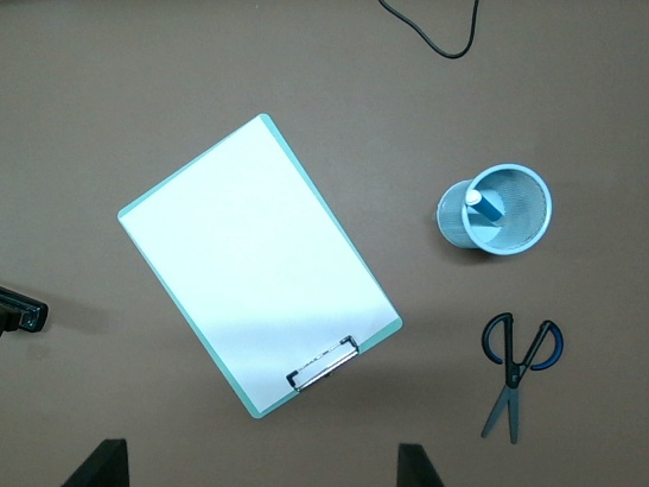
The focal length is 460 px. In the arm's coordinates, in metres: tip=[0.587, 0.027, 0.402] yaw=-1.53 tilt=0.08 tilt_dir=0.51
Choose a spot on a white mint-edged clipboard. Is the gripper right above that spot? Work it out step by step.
White mint-edged clipboard: pixel (259, 260)
Where the gripper would land: (297, 320)
Gap right in the picture ≈ -0.045 m
Gap up in the picture ≈ 0.074 m
Picture right, in the arm's axes = (cos(yaw), sin(yaw)) = (cos(-1.53), sin(-1.53)) = (0.041, -0.999)
Picture up, in the arm's axes = (-sin(yaw), cos(yaw)) = (0.999, 0.041)
Move = gap right × picture right + gap up × picture up = -0.045 × (0.041, -0.999) + 0.074 × (0.999, 0.041) = (0.072, 0.048) m
Target = tip + move = (0.587, 0.027) + (0.072, 0.048) = (0.659, 0.075) m
Length of the move = √(0.072² + 0.048²) = 0.087 m
Lined up (within 0.02 m)? 0.087 ≥ 0.02, so no
